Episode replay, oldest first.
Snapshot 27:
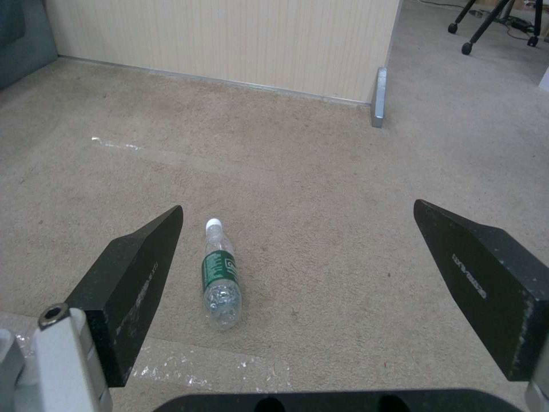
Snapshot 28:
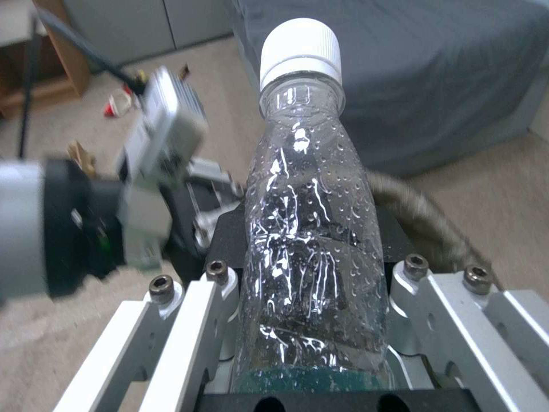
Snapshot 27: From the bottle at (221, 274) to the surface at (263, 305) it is 0.097 metres.
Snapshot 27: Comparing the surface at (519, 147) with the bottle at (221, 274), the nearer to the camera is the bottle at (221, 274).
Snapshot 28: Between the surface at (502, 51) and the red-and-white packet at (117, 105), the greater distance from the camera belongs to the red-and-white packet at (117, 105).
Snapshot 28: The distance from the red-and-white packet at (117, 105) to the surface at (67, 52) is 0.472 metres.
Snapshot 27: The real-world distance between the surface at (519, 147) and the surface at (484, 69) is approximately 0.752 metres.
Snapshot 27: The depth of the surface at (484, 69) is 1.520 metres.
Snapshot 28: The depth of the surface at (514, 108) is 0.681 metres.
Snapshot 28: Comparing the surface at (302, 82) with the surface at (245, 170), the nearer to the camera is the surface at (302, 82).
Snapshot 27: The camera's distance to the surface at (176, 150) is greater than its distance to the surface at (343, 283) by 0.225 metres.
